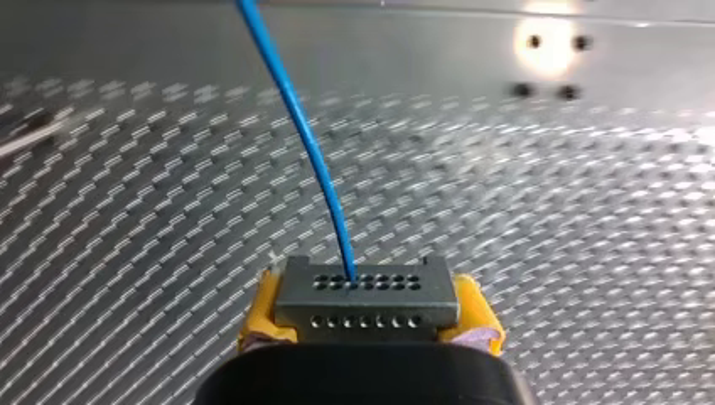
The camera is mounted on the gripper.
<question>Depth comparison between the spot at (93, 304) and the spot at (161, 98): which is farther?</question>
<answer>the spot at (93, 304)</answer>
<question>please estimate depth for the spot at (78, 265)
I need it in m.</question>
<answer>0.378 m</answer>
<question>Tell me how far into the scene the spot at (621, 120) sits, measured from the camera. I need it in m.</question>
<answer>0.345 m</answer>
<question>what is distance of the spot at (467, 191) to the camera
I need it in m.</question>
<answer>0.363 m</answer>
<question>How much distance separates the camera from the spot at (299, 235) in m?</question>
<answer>0.373 m</answer>
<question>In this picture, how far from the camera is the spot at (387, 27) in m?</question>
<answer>0.319 m</answer>
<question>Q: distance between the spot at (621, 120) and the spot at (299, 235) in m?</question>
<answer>0.237 m</answer>
